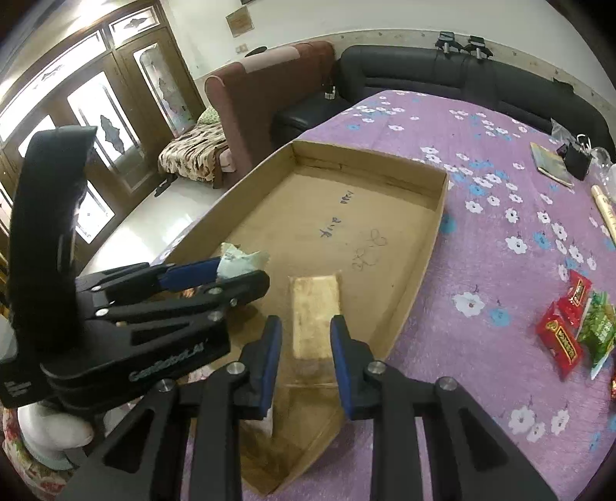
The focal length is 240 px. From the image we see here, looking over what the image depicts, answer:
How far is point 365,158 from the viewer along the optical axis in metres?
0.24

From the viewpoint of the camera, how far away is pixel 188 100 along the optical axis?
7.372 feet

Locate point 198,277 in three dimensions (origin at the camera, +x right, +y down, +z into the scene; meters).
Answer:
(-0.080, 0.012, 0.163)

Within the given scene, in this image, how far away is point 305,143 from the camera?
275 millimetres

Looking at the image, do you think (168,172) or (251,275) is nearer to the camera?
(251,275)

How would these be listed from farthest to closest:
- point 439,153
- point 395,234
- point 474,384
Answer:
1. point 439,153
2. point 395,234
3. point 474,384

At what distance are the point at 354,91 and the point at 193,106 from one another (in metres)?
2.35

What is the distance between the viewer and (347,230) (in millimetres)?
219

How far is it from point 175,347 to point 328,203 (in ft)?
0.69

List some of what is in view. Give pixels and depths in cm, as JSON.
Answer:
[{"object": "white snack packet", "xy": [243, 260], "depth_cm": 15.6}, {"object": "long yellow biscuit packet", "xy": [316, 308], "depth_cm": 15.9}, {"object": "open cardboard box", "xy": [370, 158], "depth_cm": 23.7}]

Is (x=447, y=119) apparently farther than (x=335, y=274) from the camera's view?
Yes

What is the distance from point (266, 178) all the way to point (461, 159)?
267 mm

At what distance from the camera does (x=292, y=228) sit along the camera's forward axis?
0.24 meters

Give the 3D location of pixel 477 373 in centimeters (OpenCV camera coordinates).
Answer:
(12.0, 7.9, 12.0)

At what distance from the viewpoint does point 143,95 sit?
68.79 inches

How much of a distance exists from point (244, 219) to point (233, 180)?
1.38 m

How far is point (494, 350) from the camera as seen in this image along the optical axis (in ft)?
0.41

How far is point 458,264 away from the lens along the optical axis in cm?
17.3
